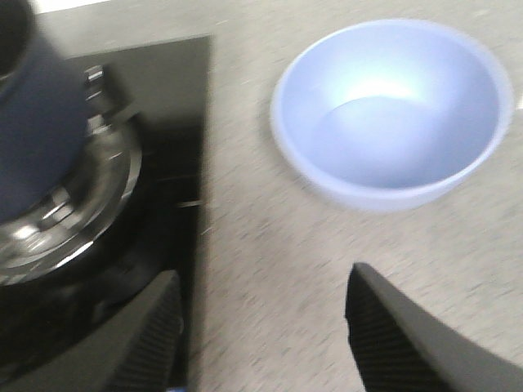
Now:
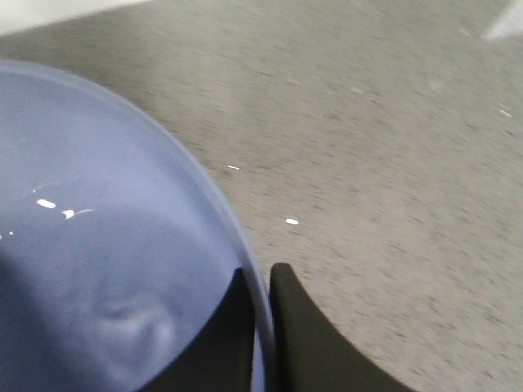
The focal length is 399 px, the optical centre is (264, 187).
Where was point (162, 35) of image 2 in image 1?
out of view
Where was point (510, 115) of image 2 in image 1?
out of view
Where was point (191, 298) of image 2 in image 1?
out of view
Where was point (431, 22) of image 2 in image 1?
out of view
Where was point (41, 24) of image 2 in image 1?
out of view
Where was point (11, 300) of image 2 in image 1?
out of view
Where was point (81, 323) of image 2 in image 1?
out of view
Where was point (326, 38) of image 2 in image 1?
out of view
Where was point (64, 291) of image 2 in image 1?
out of view
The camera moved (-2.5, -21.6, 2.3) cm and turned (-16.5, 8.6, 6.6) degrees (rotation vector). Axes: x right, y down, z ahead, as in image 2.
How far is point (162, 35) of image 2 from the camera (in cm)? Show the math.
Match in image 1: out of view, so can't triangulate
Estimated depth ≈ 35.8 cm
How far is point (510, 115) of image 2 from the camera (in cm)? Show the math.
Match in image 1: out of view, so can't triangulate
Estimated depth ≈ 32.3 cm
